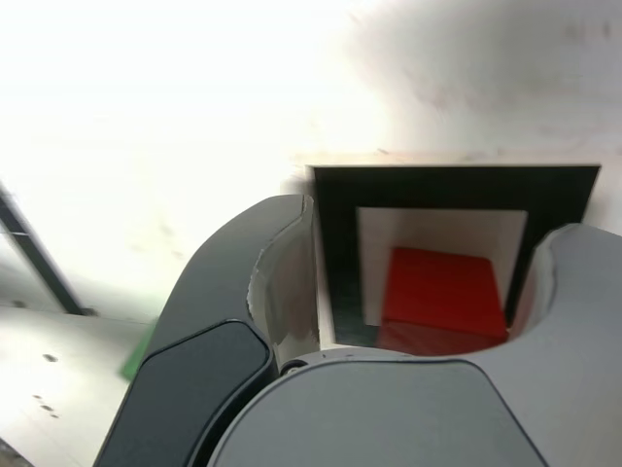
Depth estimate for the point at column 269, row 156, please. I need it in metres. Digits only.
0.149

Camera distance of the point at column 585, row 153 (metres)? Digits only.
0.120

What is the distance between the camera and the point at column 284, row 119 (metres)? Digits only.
0.138

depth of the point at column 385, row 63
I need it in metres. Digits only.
0.119

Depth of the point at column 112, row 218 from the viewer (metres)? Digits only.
0.192

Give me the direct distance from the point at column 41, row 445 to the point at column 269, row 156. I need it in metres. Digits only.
0.539

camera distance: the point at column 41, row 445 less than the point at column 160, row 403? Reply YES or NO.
NO

